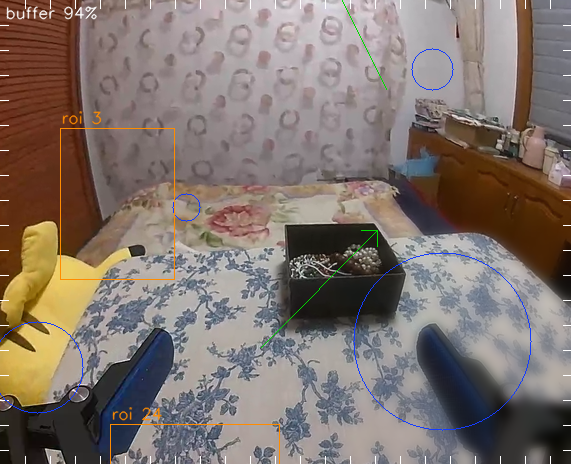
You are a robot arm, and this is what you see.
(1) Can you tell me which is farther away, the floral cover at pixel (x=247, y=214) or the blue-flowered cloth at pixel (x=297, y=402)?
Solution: The floral cover is the more distant one.
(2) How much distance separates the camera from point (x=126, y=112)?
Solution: Maybe 183.0 cm.
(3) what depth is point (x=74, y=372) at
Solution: Maybe 24.4 cm.
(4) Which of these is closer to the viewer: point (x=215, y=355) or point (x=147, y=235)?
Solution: Point (x=215, y=355), it seems.
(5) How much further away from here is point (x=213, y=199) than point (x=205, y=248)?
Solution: 39.2 cm, approximately.
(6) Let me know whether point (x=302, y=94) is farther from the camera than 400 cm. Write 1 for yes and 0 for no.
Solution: 0
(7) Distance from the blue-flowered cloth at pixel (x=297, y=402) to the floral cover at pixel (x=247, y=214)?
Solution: roughly 106.0 cm
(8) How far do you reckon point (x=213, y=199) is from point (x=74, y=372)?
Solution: ~119.9 cm
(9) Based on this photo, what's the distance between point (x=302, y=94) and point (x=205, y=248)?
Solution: approx 146.3 cm
